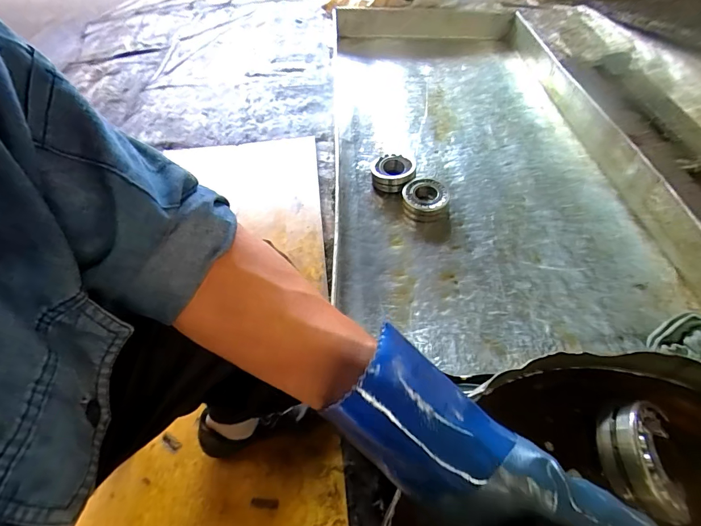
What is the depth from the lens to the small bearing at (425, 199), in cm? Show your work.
Edge pixels: (401, 197), (449, 197)
Real size parallel to the image plane ≈ 12.6 cm
Size in the image = 449 - 401 = 48 px
Focal length ≈ 380 px
Distance from the camera = focal length * real size / size in the image = 380 * 12.6 / 48 = 99.8 cm
